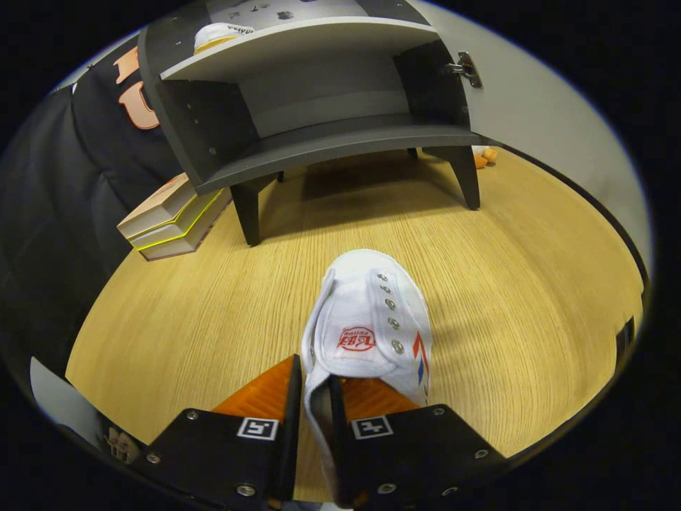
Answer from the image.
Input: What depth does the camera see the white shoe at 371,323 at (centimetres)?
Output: 13.2 centimetres
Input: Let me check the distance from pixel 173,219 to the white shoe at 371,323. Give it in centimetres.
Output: 33.4 centimetres
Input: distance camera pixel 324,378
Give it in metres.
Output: 0.108 metres
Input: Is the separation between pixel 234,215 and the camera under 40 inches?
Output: Yes
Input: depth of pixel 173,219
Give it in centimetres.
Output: 28.7 centimetres
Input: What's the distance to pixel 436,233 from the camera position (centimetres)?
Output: 24.7 centimetres
